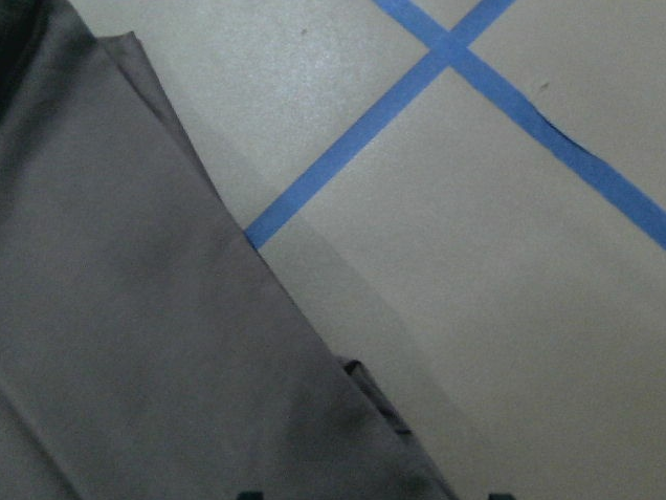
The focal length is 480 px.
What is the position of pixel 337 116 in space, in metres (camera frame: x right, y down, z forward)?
(0.002, -0.055, 0.199)

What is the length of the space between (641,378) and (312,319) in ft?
0.374

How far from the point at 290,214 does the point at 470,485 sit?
11.9 cm

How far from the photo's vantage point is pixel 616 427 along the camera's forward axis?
0.159 meters

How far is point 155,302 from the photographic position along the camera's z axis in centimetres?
20.1

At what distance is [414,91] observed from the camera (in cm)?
19.4

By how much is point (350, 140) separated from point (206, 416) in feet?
0.402

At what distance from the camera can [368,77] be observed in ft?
0.655

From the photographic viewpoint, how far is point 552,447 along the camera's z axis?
162mm

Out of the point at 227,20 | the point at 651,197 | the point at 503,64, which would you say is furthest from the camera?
the point at 227,20

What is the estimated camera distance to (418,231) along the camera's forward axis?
0.184 metres

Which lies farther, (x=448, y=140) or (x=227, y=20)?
(x=227, y=20)

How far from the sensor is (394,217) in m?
0.187

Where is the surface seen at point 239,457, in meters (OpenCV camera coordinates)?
(-0.035, 0.078, 0.183)

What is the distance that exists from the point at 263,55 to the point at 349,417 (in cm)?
15.5

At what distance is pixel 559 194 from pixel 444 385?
80 mm

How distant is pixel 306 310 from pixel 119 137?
119 mm

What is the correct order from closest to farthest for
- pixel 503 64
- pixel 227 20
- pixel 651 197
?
pixel 651 197 < pixel 503 64 < pixel 227 20

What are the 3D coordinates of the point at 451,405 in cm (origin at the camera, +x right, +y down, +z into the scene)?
(4.2, 5.5, 17.1)

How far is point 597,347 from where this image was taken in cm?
16.4

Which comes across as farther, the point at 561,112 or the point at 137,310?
the point at 137,310

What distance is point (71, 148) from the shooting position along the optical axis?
224mm

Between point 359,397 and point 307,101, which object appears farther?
point 307,101
